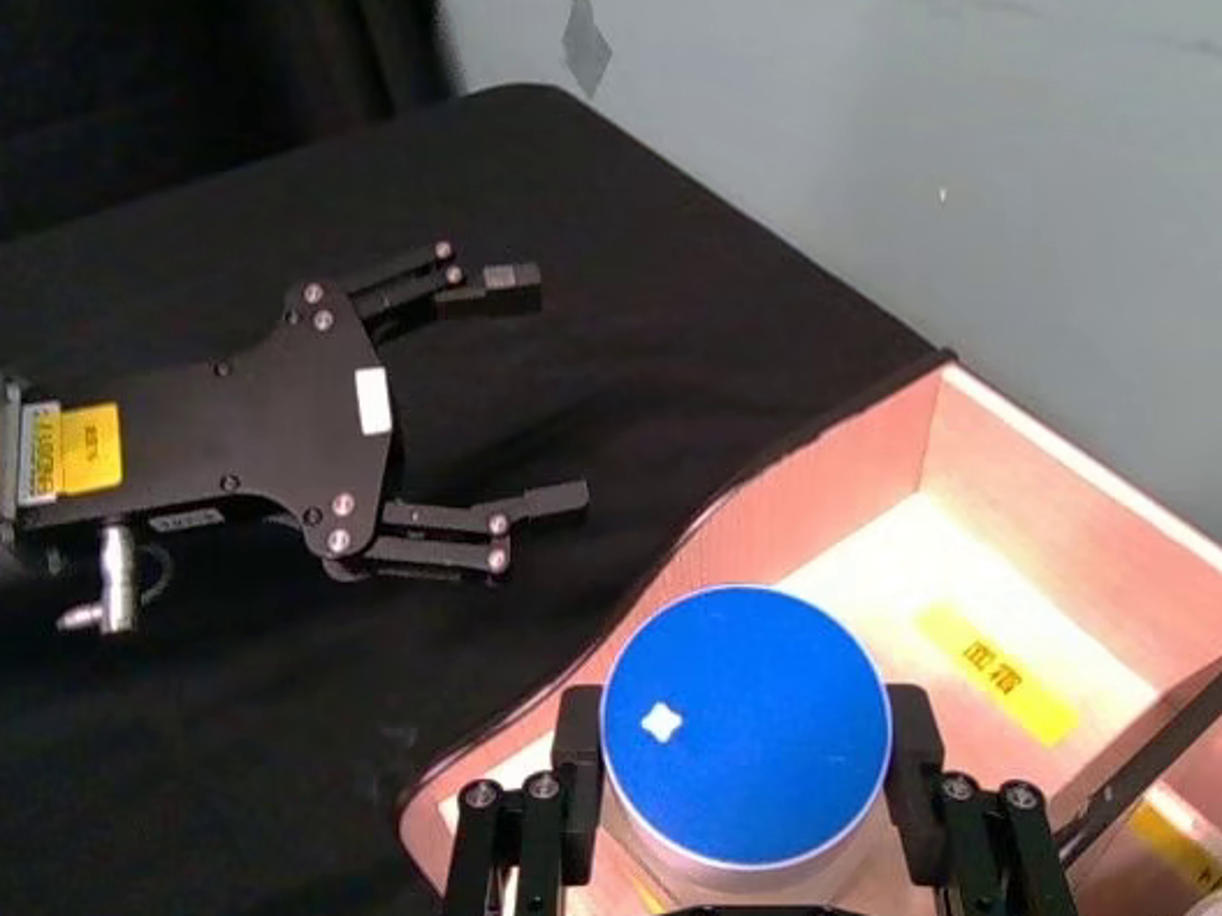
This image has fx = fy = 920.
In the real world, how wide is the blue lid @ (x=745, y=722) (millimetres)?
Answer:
Approx. 46 millimetres.
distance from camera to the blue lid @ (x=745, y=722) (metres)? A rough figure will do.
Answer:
Approx. 0.14 metres.
